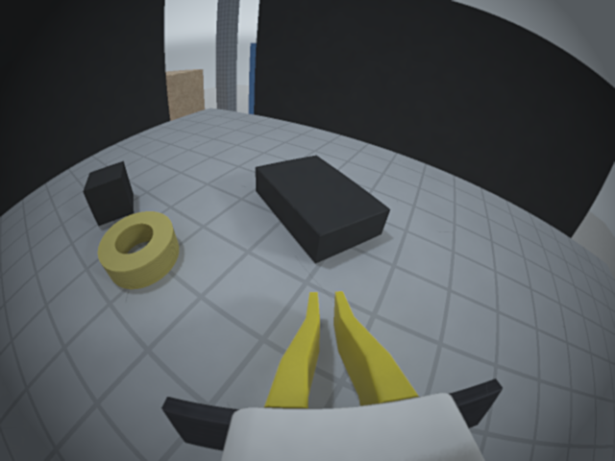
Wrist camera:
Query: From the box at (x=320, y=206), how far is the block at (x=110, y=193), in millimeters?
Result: Estimated: 183 millimeters.
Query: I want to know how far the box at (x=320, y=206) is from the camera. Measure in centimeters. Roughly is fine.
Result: About 18 centimeters from the camera.
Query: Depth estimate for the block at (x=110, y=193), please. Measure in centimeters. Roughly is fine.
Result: Roughly 17 centimeters.
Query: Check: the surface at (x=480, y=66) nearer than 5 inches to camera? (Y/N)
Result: N
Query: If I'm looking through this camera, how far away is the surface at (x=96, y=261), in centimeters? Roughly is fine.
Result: About 15 centimeters from the camera.
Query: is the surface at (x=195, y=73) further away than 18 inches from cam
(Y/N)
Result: Y
